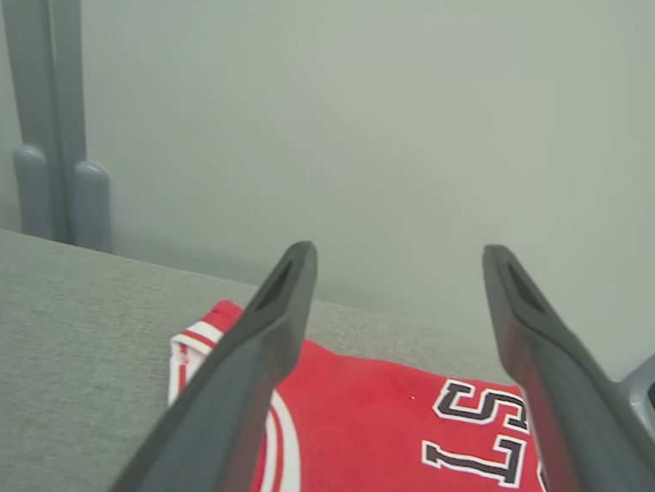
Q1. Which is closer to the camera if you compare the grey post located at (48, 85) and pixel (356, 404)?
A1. pixel (356, 404)

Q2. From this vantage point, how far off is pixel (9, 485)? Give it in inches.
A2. 7.6 inches

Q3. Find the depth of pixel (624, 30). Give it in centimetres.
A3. 38.0 centimetres

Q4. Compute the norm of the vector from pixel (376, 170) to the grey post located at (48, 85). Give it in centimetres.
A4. 37.9 centimetres

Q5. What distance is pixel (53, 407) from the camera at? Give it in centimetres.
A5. 22.3 centimetres

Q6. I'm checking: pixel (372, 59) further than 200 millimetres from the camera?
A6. yes

